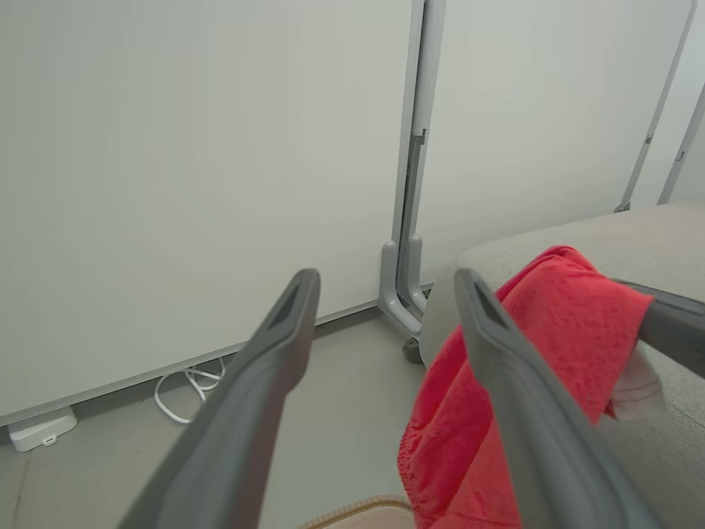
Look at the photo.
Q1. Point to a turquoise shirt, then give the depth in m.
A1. I can't tell, because I don't see any turquoise shirt.

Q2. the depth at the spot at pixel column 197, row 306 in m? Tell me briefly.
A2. Roughly 0.708 metres from the viewpoint.

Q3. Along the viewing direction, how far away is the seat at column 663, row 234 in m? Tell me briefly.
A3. About 0.611 metres from the camera.

